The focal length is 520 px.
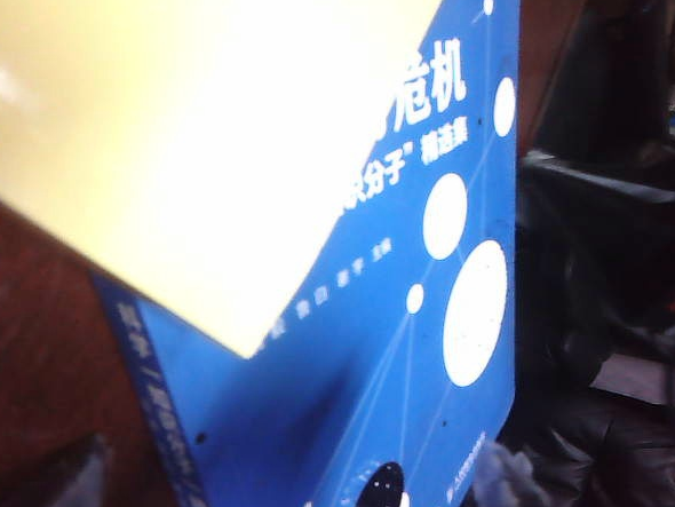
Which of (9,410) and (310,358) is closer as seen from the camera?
(9,410)

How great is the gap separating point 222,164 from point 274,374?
0.055m

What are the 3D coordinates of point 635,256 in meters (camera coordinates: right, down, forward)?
(0.128, 0.001, 0.224)

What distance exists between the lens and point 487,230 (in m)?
0.192

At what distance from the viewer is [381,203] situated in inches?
5.27

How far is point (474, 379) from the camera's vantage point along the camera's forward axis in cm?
20.8

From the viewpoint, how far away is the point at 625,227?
0.723 ft

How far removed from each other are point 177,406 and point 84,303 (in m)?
0.025

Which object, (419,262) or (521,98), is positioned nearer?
(419,262)

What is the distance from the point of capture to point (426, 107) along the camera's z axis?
0.462 ft

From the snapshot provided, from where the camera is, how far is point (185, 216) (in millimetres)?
72

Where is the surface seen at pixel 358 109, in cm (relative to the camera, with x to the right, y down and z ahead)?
(0.4, -2.7, 9.6)

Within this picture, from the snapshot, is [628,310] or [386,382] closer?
[386,382]

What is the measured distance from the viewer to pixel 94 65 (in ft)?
0.201

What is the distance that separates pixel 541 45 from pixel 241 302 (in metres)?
0.224

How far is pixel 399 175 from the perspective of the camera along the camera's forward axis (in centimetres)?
13.8
